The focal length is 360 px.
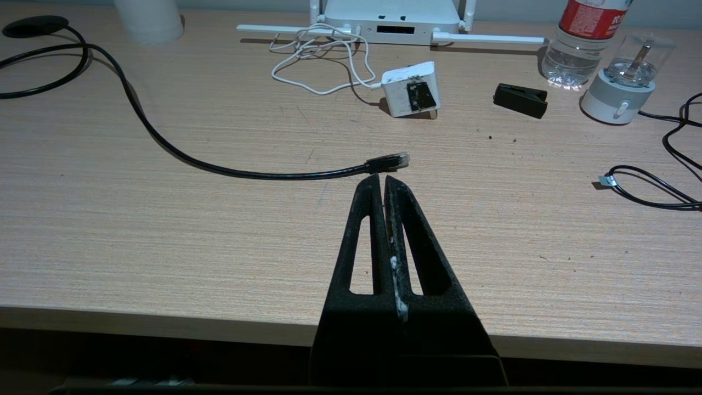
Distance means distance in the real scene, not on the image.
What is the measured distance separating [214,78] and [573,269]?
43.6 cm

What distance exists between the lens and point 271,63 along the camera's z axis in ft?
1.558

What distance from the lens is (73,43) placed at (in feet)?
1.645

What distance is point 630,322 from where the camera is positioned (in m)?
0.234

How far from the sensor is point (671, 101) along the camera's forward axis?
0.423 meters

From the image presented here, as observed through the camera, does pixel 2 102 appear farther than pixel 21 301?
Yes

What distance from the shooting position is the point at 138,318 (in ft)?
0.772

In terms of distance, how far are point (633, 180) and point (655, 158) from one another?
49 millimetres

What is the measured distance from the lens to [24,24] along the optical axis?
0.510 meters

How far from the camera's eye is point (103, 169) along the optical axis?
1.076ft

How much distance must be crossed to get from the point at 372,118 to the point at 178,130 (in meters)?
0.205

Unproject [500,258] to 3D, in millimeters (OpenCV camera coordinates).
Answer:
(111, 41, 267)

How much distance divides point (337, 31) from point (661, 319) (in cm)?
48.7

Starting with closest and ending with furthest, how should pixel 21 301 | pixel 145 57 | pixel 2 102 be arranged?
pixel 21 301 → pixel 2 102 → pixel 145 57

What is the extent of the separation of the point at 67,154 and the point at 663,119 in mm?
629

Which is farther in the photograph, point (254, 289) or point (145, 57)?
point (145, 57)

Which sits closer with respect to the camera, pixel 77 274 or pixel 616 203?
pixel 77 274

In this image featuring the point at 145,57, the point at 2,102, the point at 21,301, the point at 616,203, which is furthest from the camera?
the point at 145,57

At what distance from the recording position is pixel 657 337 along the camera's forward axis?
228 mm

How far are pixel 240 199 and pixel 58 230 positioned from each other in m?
0.141

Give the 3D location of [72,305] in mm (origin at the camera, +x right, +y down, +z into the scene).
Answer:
(-186, 68, 234)

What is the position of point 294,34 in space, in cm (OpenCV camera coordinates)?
(-8.4, -24.4, 51.6)

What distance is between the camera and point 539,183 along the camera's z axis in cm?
32.5
